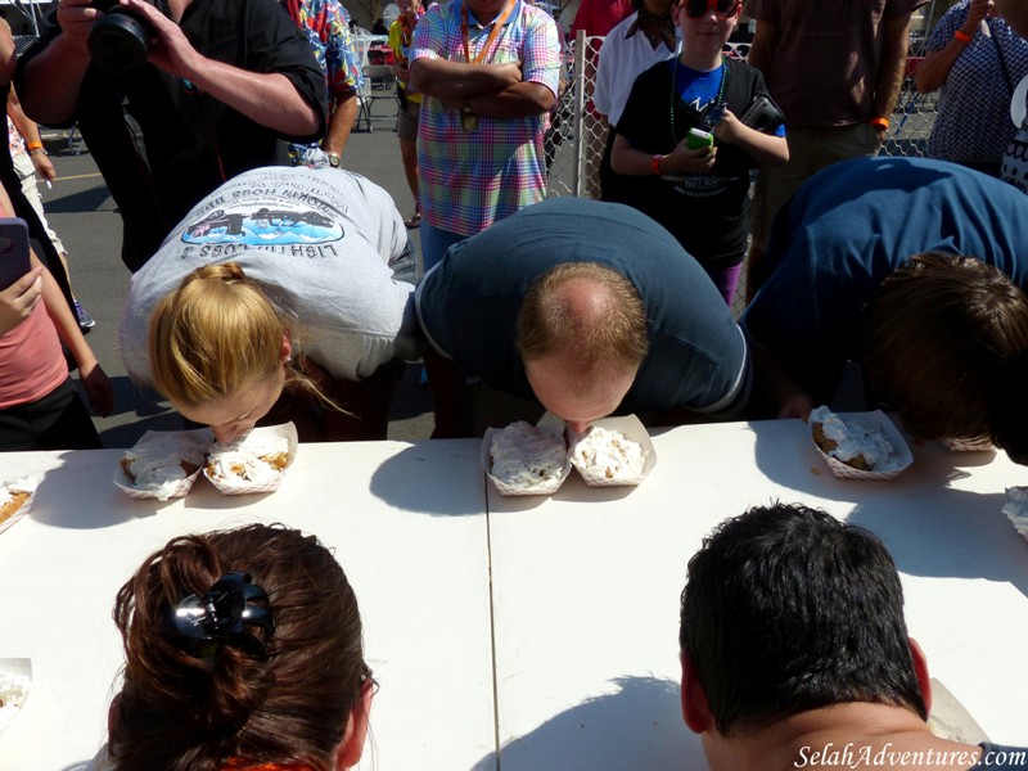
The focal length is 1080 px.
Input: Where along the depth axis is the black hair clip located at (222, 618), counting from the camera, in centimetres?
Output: 89.4 centimetres
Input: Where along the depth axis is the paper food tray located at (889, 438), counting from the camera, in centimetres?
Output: 145.9 centimetres
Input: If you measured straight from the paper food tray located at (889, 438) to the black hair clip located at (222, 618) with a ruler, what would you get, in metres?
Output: 0.944 metres
